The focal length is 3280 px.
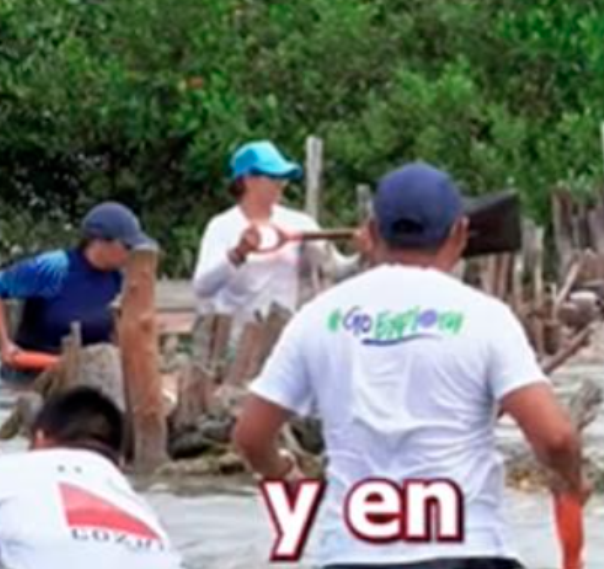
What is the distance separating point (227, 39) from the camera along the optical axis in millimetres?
38216

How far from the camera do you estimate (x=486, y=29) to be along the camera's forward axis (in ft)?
120

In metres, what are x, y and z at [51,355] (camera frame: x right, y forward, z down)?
(-1.12, 14.67, 0.32)

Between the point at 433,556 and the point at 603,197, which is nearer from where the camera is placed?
the point at 433,556

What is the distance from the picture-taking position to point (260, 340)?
48.3 feet

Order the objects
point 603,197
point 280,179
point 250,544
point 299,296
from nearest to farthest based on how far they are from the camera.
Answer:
point 250,544, point 280,179, point 299,296, point 603,197

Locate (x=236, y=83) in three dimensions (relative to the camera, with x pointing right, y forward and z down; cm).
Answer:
(-75, 3769, -232)

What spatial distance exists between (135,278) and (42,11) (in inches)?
1012

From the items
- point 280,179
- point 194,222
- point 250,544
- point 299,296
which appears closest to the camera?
point 250,544

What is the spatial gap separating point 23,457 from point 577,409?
4.99m

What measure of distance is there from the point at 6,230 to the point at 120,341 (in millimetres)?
27068

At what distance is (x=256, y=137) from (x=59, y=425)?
2766 centimetres

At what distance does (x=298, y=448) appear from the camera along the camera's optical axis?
14181 mm

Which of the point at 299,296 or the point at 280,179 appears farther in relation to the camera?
the point at 299,296

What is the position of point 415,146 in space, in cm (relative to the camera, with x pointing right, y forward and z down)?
(125, 3613, -153)

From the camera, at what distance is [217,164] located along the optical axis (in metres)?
38.7

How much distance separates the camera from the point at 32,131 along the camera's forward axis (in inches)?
1596

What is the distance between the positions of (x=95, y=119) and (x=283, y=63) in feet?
11.0

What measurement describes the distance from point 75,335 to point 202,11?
24.2 metres

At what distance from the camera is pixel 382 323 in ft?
26.1

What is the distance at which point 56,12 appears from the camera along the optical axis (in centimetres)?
3984

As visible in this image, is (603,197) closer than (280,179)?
No

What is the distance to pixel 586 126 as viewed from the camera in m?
34.9
